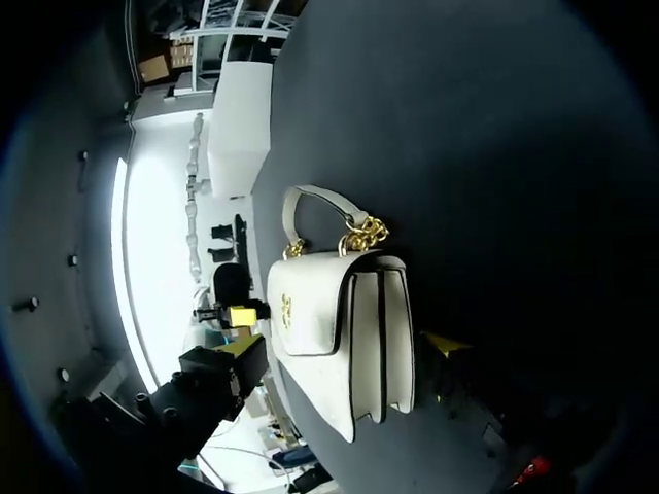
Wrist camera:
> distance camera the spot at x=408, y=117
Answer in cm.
11.5cm
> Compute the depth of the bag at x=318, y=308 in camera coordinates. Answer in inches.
5.1in
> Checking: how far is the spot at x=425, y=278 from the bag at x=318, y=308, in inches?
2.6in
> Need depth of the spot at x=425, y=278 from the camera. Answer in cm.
12.3cm
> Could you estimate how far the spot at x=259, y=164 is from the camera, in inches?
19.5in
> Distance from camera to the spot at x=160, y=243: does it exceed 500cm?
No
